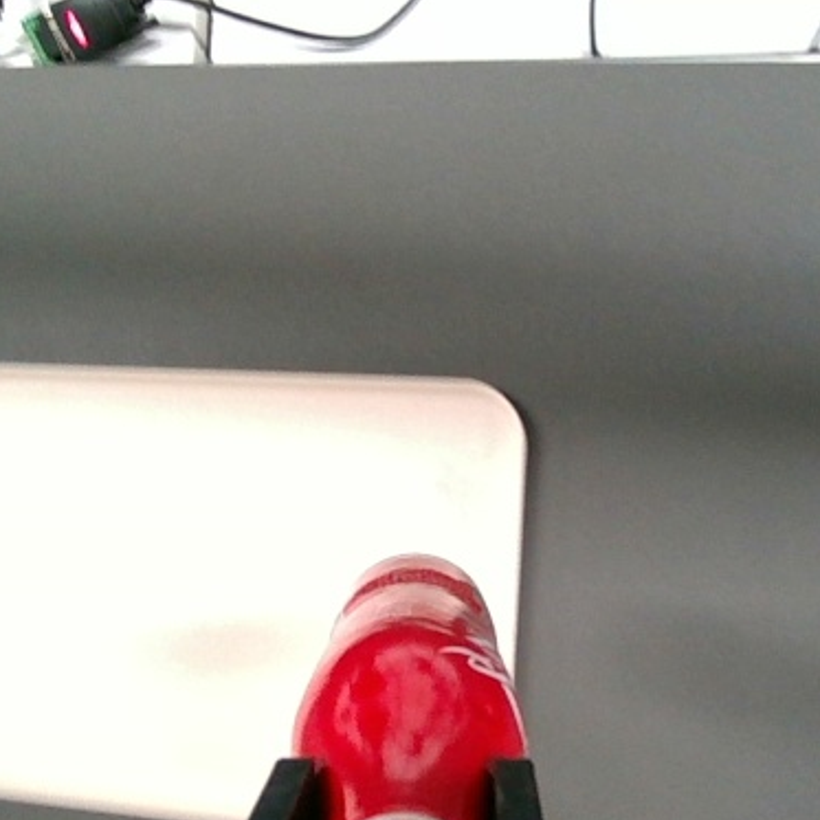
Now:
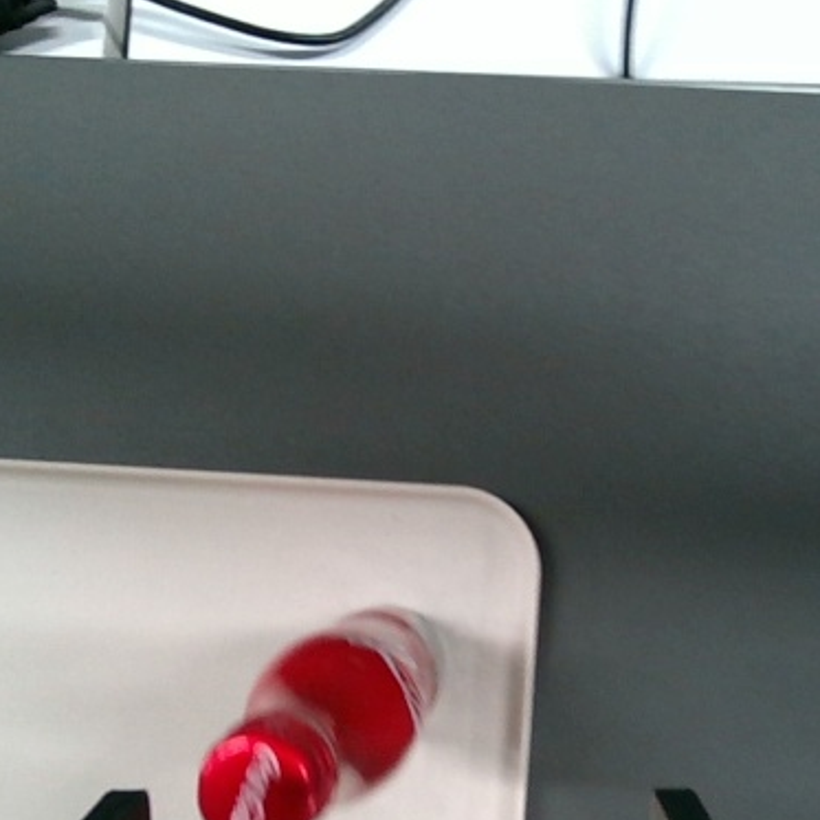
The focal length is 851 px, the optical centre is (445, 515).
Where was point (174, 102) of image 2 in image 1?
[247, 94]
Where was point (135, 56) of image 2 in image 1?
[216, 59]
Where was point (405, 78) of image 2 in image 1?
[421, 66]
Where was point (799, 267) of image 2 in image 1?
[730, 203]
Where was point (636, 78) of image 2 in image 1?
[603, 56]
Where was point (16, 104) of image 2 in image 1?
[131, 101]
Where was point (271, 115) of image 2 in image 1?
[320, 101]
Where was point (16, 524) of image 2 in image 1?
[143, 418]
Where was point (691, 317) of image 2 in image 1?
[644, 246]
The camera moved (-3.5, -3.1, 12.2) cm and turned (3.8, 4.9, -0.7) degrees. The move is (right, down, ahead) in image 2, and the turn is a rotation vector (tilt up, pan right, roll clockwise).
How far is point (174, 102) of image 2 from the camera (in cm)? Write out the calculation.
In image 1: (247, 94)
Lens distortion: small
Without the rotation = (247, 94) rotated by (-3.8, -4.9, 0.7) degrees = (181, 151)
Shift in y = 151 - 102 = 49 px
Pixels from centre = 151 - 515 = -364 px
Depth = (focal length * move down - pixels from centre * move ahead) / shift = (851 * (-3.1) - (-364) * 12.2) / 49 = (-2638.1 - (-4440.8)) / 49 = 1802.7 / 49 = 36.8 cm
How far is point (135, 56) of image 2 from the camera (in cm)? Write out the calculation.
In image 1: (216, 59)
Lens distortion: small
Without the rotation = (216, 59) rotated by (-3.8, -4.9, 0.7) degrees = (150, 115)
Shift in y = 115 - 56 = 59 px
Pixels from centre = 115 - 515 = -400 px
Depth = (focal length * move down - pixels from centre * move ahead) / shift = (851 * (-3.1) - (-400) * 12.2) / 59 = (-2638.1 - (-4880)) / 59 = 2241.9 / 59 = 38.0 cm
